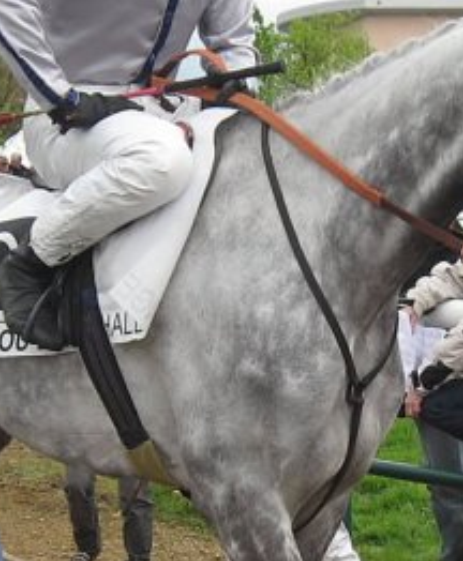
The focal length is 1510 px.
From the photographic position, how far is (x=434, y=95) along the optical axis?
11.9 feet

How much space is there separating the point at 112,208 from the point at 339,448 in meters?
0.85

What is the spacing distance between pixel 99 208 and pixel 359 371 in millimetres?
799

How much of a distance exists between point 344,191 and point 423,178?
0.21 meters

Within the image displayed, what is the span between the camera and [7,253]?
438 cm

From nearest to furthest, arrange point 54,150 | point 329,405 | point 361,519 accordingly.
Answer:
point 329,405 < point 54,150 < point 361,519

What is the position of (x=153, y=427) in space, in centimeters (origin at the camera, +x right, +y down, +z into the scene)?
(-21, 39, 404)

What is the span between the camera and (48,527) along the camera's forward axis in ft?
29.6

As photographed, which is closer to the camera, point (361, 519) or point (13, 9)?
point (13, 9)

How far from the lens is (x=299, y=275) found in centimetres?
371

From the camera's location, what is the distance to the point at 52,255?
4.07 metres

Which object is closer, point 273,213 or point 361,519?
point 273,213

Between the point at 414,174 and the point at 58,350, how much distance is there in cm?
111

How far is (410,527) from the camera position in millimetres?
8257

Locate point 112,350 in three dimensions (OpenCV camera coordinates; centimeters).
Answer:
(-32, 19, 404)

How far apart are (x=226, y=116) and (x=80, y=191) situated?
47 centimetres

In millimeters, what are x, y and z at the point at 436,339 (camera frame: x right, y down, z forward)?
(866, 250, 6401)

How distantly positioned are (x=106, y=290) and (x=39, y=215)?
0.36 metres

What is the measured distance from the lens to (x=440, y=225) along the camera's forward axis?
3702 mm

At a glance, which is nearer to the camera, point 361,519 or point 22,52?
point 22,52

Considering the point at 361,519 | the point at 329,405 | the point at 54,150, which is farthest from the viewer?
the point at 361,519

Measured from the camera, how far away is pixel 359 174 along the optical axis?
3.74 m

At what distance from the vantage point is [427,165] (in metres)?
3.66
